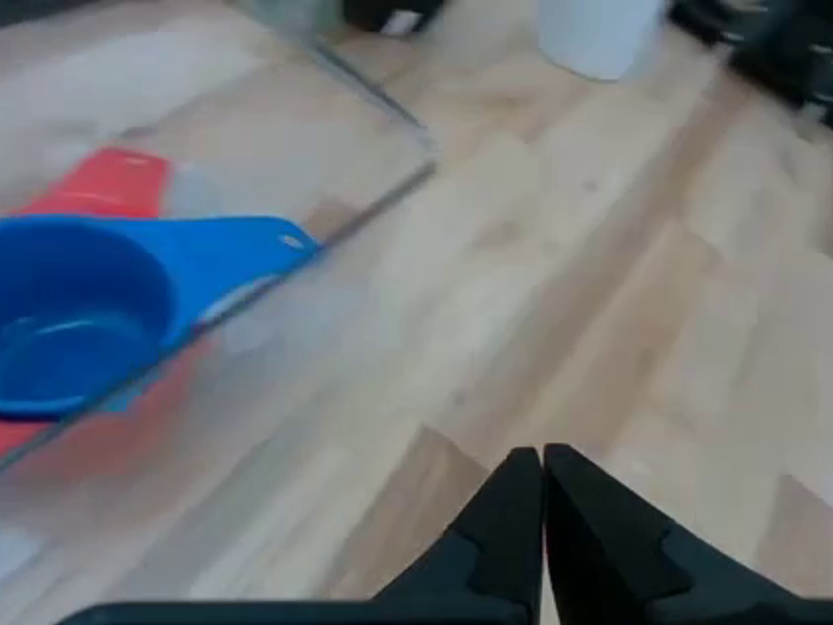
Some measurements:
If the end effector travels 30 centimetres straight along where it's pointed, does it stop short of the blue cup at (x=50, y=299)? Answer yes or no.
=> No
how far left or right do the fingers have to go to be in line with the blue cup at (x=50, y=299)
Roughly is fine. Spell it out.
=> Left: eighteen centimetres
